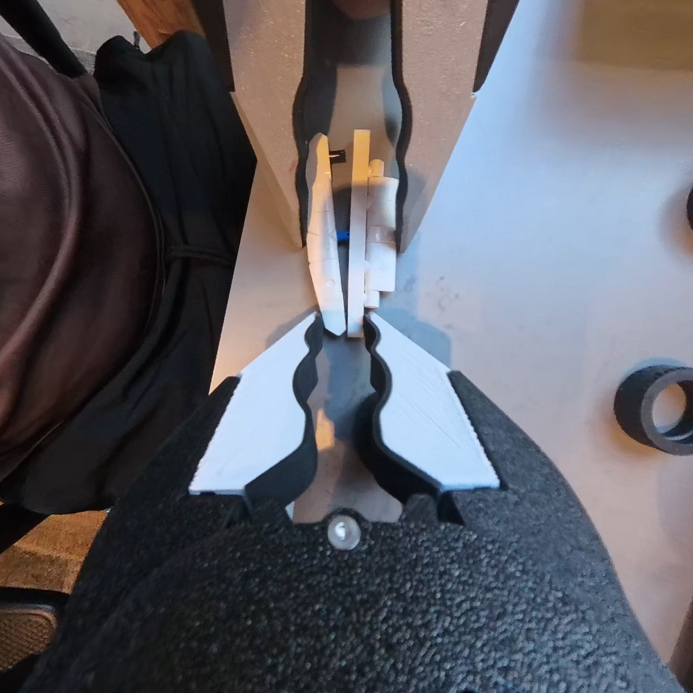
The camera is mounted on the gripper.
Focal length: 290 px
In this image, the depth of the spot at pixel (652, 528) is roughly 15 cm.
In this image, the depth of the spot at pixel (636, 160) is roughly 15 cm.
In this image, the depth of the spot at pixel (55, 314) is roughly 19 cm.
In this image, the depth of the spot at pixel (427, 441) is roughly 7 cm.
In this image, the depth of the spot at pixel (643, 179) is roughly 15 cm.
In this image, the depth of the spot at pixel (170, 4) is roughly 56 cm.
